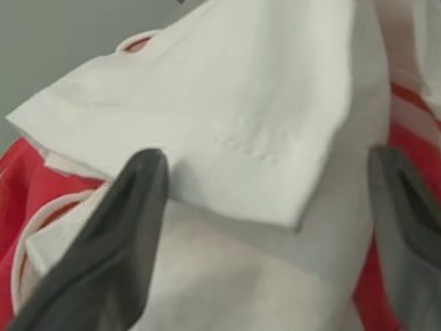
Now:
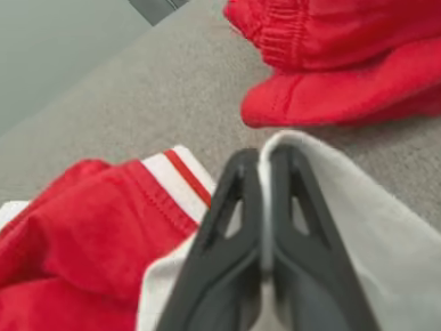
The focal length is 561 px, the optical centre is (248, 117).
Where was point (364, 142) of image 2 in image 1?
out of view
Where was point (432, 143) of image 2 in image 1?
out of view
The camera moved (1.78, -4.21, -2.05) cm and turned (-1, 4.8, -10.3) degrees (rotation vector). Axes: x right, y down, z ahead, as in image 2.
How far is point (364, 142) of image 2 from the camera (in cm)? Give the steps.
Match in image 1: out of view, so can't triangulate
Depth by eye ≈ 19.9 cm
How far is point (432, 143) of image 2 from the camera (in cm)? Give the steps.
Match in image 1: out of view, so can't triangulate
Depth by eye ≈ 18.4 cm
